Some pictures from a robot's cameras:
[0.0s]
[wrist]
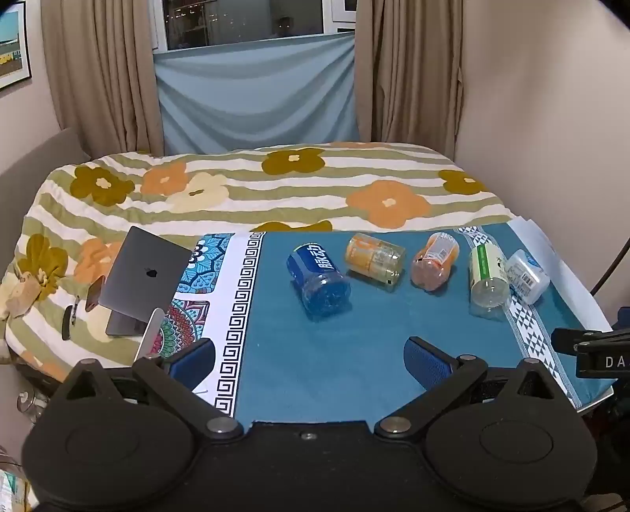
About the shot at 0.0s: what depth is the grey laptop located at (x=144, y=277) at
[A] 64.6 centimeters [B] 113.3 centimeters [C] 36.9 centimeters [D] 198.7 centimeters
A
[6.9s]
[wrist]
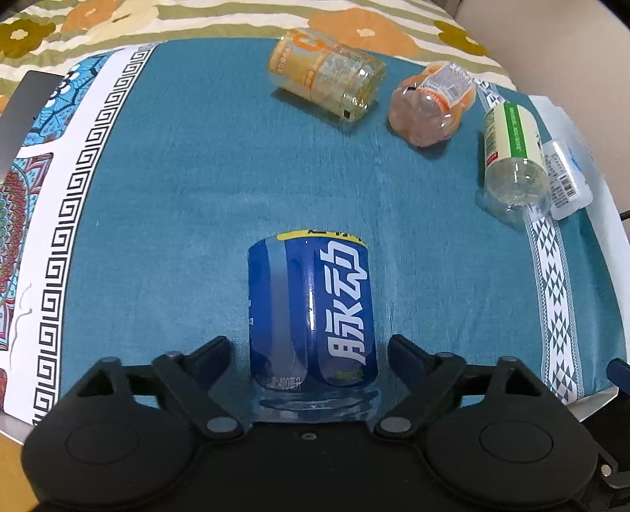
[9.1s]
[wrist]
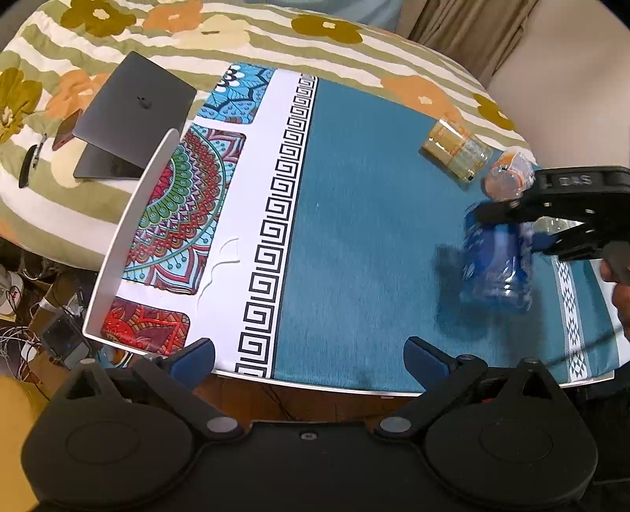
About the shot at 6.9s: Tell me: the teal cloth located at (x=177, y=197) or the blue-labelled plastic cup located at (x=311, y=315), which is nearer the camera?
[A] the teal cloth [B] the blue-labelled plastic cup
B
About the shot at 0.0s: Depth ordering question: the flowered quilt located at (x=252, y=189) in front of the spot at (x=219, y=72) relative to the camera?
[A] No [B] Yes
B
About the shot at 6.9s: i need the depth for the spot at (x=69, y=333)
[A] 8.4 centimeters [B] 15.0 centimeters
B
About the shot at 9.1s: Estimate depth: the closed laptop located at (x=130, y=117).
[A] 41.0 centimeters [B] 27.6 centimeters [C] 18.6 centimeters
A
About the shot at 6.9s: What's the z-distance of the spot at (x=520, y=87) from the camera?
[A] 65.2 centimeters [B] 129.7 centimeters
A
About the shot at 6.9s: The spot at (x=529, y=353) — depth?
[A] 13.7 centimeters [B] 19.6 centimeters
B
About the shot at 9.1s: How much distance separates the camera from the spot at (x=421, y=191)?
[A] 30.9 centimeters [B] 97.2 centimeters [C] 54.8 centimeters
A
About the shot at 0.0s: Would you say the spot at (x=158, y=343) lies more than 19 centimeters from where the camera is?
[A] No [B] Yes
B
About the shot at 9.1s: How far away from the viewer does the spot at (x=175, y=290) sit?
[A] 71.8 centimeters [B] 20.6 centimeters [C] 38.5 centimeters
B
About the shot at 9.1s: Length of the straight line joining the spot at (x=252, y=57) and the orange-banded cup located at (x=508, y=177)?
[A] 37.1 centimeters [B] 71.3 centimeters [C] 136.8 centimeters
B
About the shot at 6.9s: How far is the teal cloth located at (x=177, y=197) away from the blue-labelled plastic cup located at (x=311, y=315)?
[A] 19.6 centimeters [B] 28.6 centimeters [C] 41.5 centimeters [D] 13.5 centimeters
D
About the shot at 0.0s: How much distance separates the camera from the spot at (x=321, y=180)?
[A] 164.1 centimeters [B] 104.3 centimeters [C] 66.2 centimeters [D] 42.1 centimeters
B
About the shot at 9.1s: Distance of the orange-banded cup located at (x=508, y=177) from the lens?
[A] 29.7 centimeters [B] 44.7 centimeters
A
